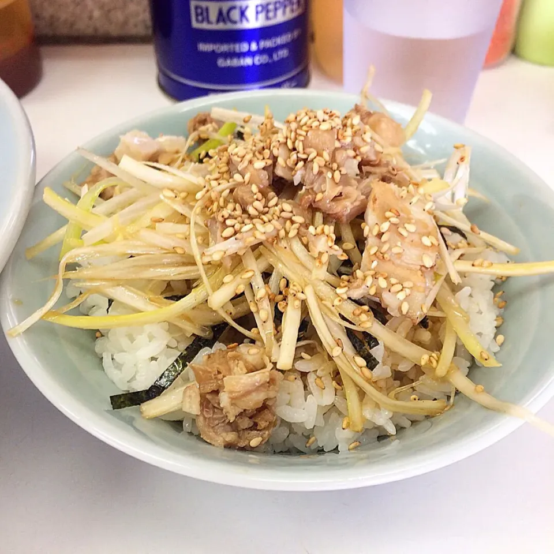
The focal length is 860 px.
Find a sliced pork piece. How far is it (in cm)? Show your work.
Location: (397, 251)
Edges: (394, 184), (399, 315)
Size in pixels = √((399 - 394)² + (315 - 184)²) = 131 px
Actual size ≈ 3.4 cm
Depth = focal length · actual size / size in pixels = 860 · 3.4 / 131 = 22.3 cm
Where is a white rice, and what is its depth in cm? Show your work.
Location: (293, 399)
Edges: (106, 371), (497, 347)
Size in pixels = √((497 - 106)² + (371 - 347)²) = 392 px
Actual size ≈ 10.8 cm
Depth = focal length · actual size / size in pixels = 860 · 10.8 / 392 = 23.7 cm
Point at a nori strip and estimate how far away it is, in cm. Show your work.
Location: (167, 373)
Edges: (113, 408), (226, 326)
Size in pixels = √((226 - 113)² + (408 - 326)²) = 140 px
Actual size ≈ 3.9 cm
Depth = focal length · actual size / size in pixels = 860 · 3.9 / 140 = 24.0 cm
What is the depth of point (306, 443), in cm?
23.4
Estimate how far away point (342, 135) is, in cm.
24.0
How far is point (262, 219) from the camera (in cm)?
23.4
